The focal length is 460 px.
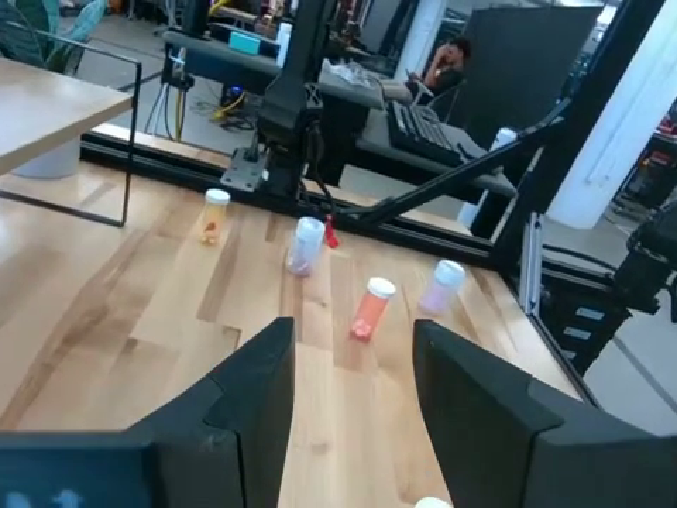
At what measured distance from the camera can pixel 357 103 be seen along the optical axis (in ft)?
3.080

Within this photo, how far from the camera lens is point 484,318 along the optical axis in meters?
0.581

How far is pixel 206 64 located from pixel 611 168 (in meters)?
3.692

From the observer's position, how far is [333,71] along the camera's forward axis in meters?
1.077

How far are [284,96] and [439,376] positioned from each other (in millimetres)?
550

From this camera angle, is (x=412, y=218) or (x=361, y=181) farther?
(x=361, y=181)

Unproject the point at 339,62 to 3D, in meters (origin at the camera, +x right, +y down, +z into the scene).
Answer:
(-0.001, -0.492, 1.179)

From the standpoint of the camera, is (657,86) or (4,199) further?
(657,86)

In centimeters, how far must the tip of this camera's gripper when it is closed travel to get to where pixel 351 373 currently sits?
31.3

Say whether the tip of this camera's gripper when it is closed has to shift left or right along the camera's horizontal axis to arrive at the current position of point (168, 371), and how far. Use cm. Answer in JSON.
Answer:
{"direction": "left", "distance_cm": 13.5}

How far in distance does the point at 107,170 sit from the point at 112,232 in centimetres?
16.7

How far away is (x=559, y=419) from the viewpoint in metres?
0.062

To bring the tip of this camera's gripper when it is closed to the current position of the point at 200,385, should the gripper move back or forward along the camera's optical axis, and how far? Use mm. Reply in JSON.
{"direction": "back", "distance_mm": 39}

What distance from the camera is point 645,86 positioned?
3.438 meters

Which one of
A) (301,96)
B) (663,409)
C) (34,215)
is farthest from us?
(663,409)

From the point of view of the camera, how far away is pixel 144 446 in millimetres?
34

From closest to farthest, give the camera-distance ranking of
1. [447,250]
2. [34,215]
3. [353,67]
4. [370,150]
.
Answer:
1. [34,215]
2. [447,250]
3. [370,150]
4. [353,67]

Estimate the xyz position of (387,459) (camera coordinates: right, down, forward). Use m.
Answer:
(0.035, 0.152, 0.339)

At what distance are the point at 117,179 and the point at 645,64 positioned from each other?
394.5cm

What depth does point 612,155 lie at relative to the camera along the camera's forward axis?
3.663 m

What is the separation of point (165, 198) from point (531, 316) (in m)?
0.513

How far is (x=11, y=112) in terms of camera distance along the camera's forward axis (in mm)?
312

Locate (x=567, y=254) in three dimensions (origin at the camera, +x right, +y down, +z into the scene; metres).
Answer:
(0.420, 0.001, 0.860)

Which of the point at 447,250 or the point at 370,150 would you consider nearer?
the point at 447,250

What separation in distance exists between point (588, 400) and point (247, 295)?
1.223ft

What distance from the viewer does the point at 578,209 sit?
3.859m

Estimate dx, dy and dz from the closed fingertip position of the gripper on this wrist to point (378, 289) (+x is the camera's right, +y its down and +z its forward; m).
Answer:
(0.034, 0.015, 0.334)
